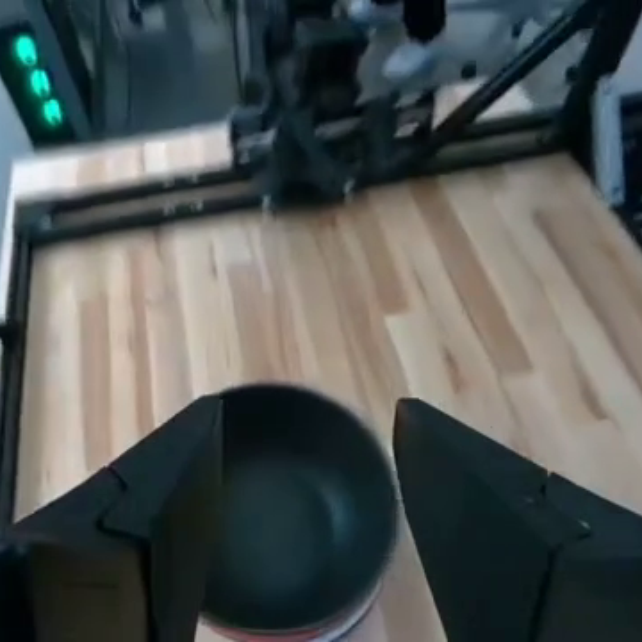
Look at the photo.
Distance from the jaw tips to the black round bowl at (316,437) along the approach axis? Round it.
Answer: 10 inches.
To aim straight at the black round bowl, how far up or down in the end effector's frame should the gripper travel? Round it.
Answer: 6 inches down.
